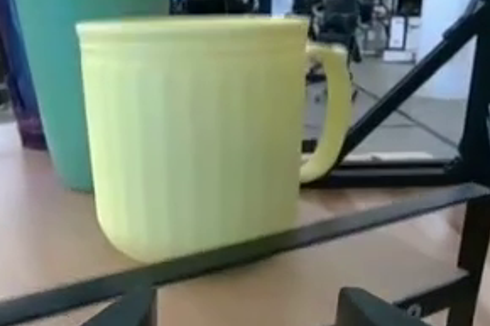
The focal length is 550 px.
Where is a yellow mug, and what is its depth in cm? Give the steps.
Pixel: (195, 130)
Edge pixels: (209, 16), (232, 243)
Size in pixels = √((232 - 209)² + (243 - 16)²) = 228 px
Physical size ≈ 7.4 cm
Distance from the camera = focal length × physical size / size in pixels = 550 × 7.4 / 228 = 17.9 cm
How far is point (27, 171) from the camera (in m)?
0.343
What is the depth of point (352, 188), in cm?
76.7
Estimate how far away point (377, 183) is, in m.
0.774
